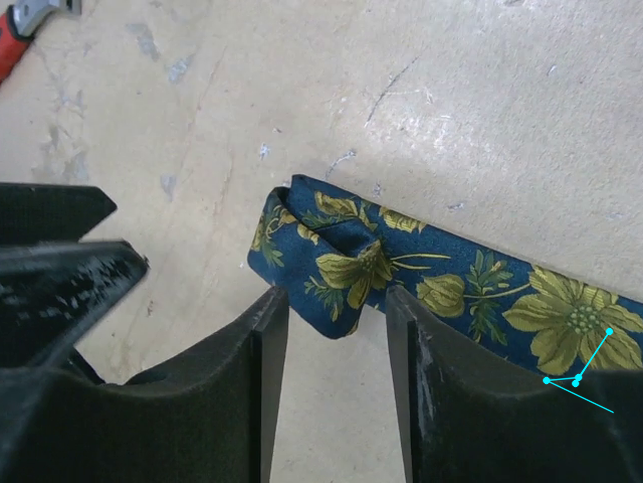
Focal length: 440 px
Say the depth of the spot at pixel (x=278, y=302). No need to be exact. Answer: 13 centimeters
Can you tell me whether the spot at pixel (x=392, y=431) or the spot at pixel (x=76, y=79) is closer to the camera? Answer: the spot at pixel (x=392, y=431)
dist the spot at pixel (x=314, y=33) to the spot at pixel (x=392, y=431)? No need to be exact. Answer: 19 centimeters
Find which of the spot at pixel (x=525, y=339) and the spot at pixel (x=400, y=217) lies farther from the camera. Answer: the spot at pixel (x=400, y=217)
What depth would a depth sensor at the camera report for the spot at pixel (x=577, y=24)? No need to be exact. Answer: 14 centimeters
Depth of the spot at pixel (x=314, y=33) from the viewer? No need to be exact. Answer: 21 centimeters
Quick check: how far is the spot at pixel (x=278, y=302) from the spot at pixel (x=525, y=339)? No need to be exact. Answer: 9 centimeters
